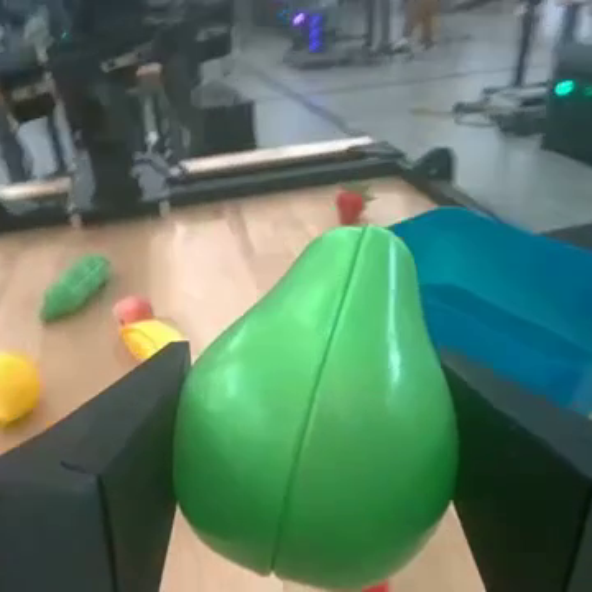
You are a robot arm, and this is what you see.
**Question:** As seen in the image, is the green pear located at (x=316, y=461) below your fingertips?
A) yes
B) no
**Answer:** A)

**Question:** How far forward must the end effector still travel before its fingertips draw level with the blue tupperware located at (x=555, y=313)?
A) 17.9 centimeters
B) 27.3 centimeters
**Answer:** B)

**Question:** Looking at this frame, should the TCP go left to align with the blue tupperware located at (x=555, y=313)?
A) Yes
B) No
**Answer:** B)

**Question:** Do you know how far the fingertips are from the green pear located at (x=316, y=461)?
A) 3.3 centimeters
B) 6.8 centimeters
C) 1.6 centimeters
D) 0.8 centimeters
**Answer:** A)

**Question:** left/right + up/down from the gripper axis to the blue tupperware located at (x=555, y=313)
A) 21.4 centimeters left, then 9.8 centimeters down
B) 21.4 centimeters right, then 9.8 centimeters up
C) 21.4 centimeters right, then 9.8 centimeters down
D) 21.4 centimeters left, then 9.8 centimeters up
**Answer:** C)

